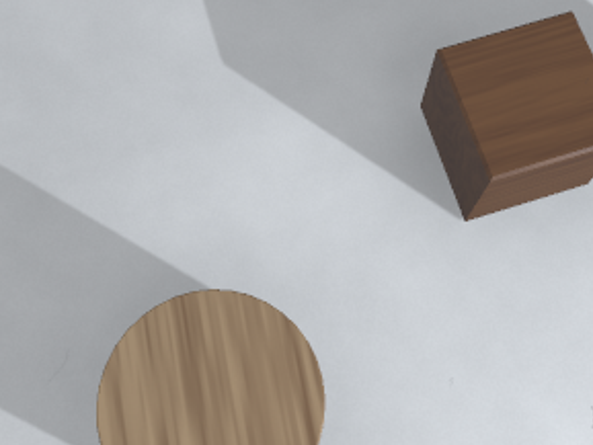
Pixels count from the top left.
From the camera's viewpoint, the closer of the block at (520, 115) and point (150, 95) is the block at (520, 115).
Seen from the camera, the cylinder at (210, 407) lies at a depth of 7.7 inches.
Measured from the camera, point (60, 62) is 10.4 inches away.
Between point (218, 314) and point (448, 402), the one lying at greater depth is point (448, 402).
